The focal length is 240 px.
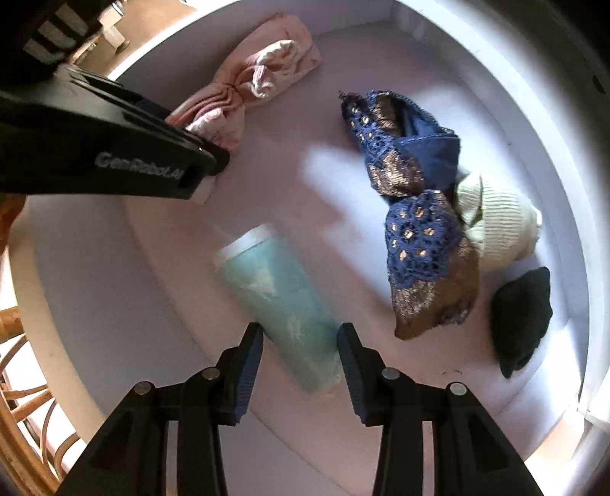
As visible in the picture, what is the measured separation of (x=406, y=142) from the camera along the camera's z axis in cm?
11.1

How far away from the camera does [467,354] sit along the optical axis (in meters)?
0.14

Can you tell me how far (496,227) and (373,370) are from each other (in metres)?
0.11

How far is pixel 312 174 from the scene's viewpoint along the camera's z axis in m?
0.15

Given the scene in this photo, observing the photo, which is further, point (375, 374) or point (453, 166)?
point (453, 166)

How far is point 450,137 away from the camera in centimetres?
10.3

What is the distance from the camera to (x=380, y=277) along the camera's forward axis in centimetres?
14.7

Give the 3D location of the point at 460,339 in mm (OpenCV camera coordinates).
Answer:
(126, 60, 147)

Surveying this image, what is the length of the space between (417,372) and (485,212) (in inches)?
4.81

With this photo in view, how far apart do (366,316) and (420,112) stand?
0.14m

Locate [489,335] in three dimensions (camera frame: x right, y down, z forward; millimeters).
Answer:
(159, 61, 144)

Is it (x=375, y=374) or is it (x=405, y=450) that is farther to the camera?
(x=375, y=374)

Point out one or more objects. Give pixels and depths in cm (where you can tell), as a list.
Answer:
- pale teal packet (278, 298)
- cream knit roll (500, 221): 10.1 cm
- rattan chair (15, 419)

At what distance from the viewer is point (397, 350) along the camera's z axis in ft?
0.49

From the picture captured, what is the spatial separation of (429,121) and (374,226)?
8.1 cm

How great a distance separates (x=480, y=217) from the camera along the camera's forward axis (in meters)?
0.11

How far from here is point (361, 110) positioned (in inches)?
4.77

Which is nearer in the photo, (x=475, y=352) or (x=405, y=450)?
(x=405, y=450)
